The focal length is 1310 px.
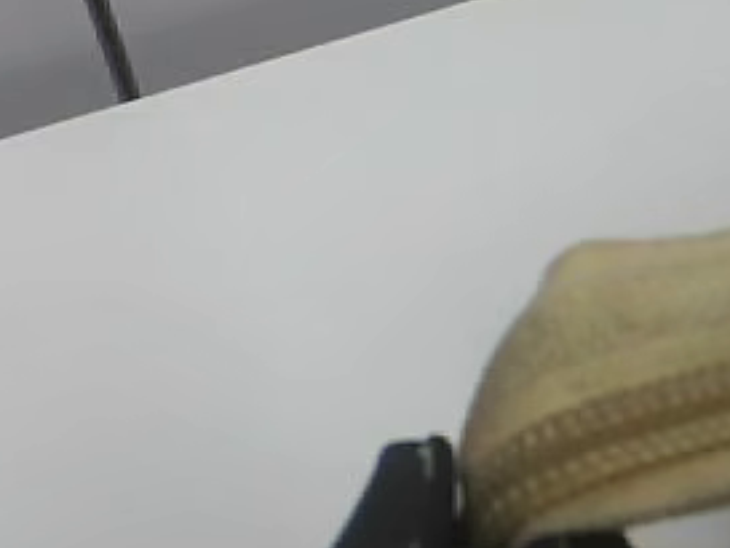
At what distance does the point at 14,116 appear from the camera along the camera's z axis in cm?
54.5

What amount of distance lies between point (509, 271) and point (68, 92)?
0.769 feet

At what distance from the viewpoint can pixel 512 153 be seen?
0.43m

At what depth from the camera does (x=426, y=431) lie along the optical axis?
14.47 inches

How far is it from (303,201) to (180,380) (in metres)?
0.07

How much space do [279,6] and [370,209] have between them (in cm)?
17.3

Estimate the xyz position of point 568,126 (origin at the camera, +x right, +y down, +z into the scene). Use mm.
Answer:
(68, -49, 435)

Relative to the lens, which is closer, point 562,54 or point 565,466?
point 565,466

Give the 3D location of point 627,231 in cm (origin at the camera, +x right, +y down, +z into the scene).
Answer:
(8.1, -1.3, 40.3)

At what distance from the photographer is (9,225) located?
0.44m

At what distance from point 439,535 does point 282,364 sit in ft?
0.95

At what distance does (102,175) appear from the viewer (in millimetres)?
447

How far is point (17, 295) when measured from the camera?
1.368 feet

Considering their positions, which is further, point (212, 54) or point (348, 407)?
point (212, 54)

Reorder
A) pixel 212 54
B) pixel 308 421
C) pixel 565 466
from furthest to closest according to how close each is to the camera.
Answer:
pixel 212 54, pixel 308 421, pixel 565 466

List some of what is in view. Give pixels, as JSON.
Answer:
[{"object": "zipper panel", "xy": [520, 429]}]

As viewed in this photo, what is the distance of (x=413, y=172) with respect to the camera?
43.0cm

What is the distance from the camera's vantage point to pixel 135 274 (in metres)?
0.42
